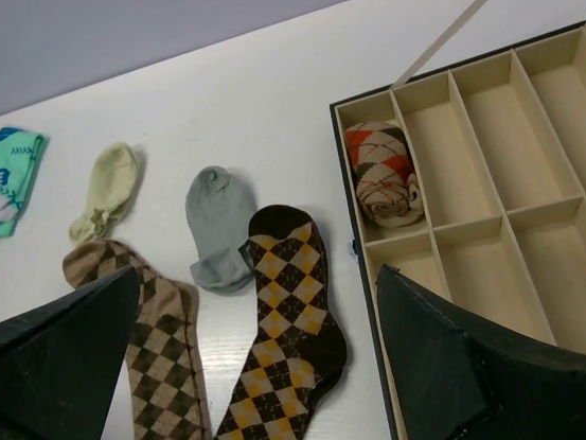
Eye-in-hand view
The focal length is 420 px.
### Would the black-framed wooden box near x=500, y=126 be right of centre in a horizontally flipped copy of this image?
No

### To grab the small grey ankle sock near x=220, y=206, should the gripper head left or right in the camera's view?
Left

